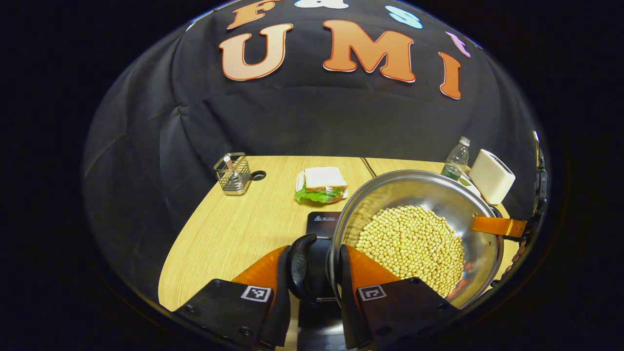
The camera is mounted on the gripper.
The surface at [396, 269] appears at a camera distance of 14.3 cm.
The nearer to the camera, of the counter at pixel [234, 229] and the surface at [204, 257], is the surface at [204, 257].
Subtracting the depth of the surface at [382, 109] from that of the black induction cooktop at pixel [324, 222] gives -20.5 cm.
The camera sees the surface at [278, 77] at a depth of 44.4 cm.
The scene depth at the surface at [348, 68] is 40.2 cm.
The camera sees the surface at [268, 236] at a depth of 29.8 cm.
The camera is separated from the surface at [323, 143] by 61.6 cm.
